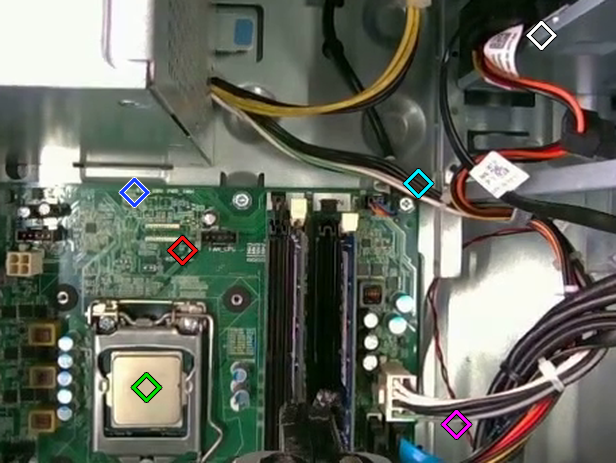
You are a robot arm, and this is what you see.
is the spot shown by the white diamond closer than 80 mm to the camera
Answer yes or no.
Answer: no
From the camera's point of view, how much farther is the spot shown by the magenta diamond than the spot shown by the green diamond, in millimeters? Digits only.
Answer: 34
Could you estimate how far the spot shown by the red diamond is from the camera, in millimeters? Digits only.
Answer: 231
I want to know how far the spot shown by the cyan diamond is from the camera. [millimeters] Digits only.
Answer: 231
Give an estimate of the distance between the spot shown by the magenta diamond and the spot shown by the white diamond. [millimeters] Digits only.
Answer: 175
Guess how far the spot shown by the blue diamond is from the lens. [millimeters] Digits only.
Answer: 228
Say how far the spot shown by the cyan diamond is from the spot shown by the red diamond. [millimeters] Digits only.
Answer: 106
